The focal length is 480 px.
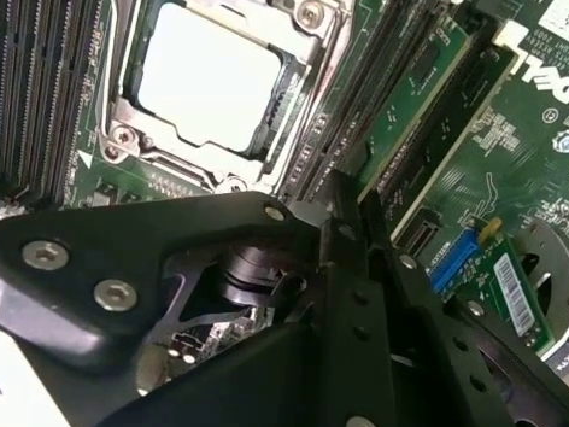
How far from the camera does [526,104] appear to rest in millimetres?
158

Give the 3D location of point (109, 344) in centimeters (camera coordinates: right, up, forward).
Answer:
(-2.5, -1.9, 6.9)

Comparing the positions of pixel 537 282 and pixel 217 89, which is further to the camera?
pixel 217 89

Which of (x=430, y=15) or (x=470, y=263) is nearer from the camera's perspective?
(x=430, y=15)

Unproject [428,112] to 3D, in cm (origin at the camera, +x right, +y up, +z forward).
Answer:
(5.0, 3.5, 16.3)

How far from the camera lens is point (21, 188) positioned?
0.207m

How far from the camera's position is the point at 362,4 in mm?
152

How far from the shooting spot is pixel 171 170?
0.625ft

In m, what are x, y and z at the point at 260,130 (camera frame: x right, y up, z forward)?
(-0.008, 0.030, 0.175)

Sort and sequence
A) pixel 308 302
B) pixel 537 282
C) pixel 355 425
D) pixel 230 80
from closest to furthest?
pixel 355 425, pixel 308 302, pixel 537 282, pixel 230 80

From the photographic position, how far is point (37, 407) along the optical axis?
0.232 ft

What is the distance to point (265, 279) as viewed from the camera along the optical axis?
11.5 centimetres

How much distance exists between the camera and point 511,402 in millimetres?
100

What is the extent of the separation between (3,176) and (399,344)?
18.2 cm

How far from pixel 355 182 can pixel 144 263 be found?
94 millimetres

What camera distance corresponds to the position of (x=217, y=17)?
157 mm

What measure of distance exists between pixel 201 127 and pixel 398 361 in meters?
0.115

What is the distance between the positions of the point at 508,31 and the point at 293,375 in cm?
11.2

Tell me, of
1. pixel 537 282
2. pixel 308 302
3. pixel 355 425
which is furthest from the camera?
pixel 537 282

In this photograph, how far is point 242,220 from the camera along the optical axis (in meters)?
0.110

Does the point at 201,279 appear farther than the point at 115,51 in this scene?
No

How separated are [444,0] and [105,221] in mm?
112

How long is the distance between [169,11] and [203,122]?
3.8cm
